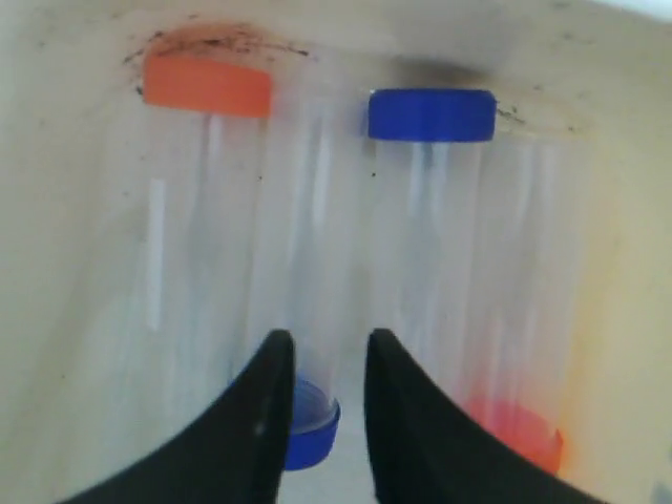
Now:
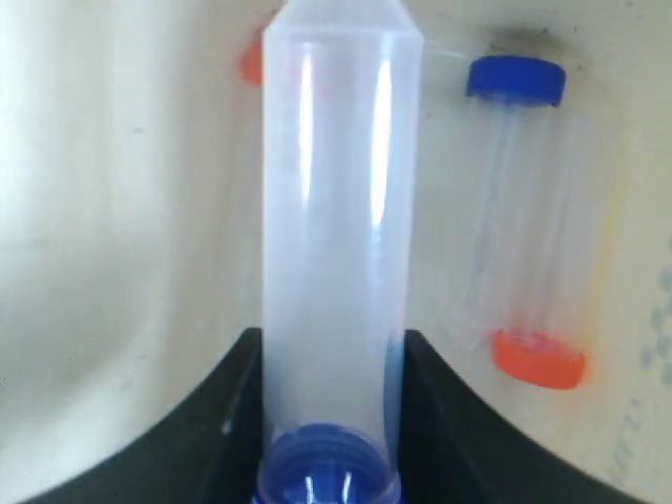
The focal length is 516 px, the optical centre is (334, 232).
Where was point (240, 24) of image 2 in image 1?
[75, 45]
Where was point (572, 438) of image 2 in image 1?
out of view
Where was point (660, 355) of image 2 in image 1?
out of view
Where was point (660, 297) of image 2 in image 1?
[669, 476]
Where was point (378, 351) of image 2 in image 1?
moved
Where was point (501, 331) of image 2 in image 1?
hidden
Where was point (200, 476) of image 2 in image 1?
on the gripper
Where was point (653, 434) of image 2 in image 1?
out of view
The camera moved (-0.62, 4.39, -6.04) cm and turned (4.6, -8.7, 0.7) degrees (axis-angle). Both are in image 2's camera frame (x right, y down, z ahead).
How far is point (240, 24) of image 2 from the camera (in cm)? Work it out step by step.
In image 1: (75, 45)
Lens distortion: small
Without the rotation = (75, 45) rotated by (-4.6, 8.7, -0.7) degrees = (170, 103)
Disparity in y = 103 − 24 = 79 px
Pixels from centre = 103 − 232 = -129 px
Depth = (focal length × move down − pixels from centre × move ahead) ÷ disparity = (516 × 4.39 − (-129) × (-6.04)) ÷ 79 = (2265.24 − 779.16) ÷ 79 = 1486.08 ÷ 79 = 18.8 cm
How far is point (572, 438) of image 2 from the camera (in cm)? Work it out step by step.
In image 1: out of view, so can't triangulate
Depth by eye ≈ 21.3 cm
